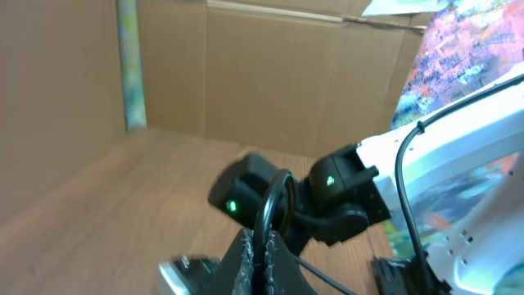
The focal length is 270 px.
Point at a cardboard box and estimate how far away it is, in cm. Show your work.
Location: (272, 76)
Edge pixels: (143, 78), (404, 78)
Apparent size = 404 − 143 = 261 px
True size ≈ 80.2 cm
Depth = focal length × true size / apparent size = 270 × 80.2 / 261 = 83.0 cm
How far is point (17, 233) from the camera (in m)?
0.50
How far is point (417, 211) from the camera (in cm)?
98.1
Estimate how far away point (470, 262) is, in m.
0.30
